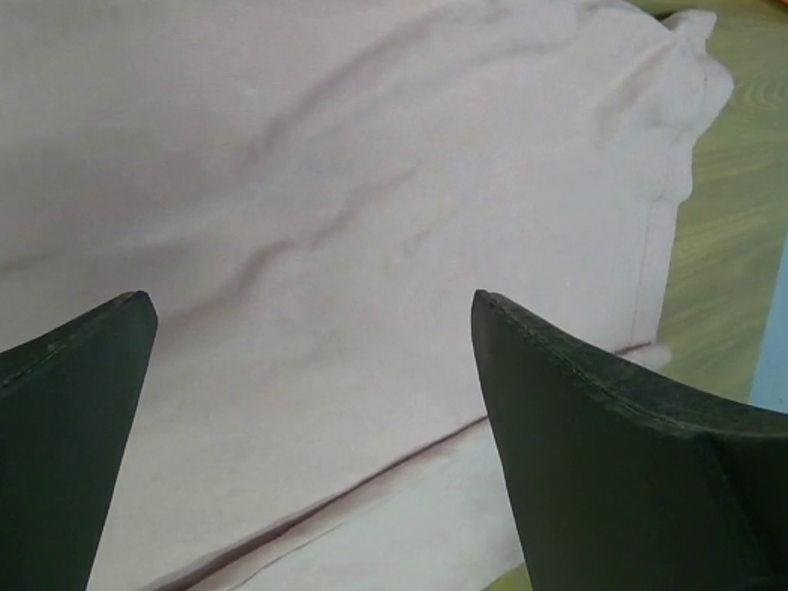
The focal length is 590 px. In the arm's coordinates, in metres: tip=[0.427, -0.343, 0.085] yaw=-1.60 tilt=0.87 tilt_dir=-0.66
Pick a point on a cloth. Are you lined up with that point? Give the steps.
Cloth: pixel (308, 149)
Going straight down, the gripper lands at: (208, 253)
Offset right in the picture ≈ 0.041 m
Offset up in the picture ≈ 0.033 m
Picture right, in the arm's axes = (cos(yaw), sin(yaw)) = (cos(-1.60), sin(-1.60)) = (-0.029, -1.000)
Picture up, in the arm's axes = (-sin(yaw), cos(yaw)) = (1.000, -0.029)
Move = offset right × picture right + offset up × picture up = 0.041 × (-0.029, -1.000) + 0.033 × (1.000, -0.029) = (0.032, -0.042) m
Target = tip + move = (0.427, -0.343) + (0.032, -0.042) = (0.459, -0.385) m
Distance to move = √(0.032² + (-0.042)²) = 0.053 m
Lined up (within 0.02 m)? 0.053 ≥ 0.02, so no
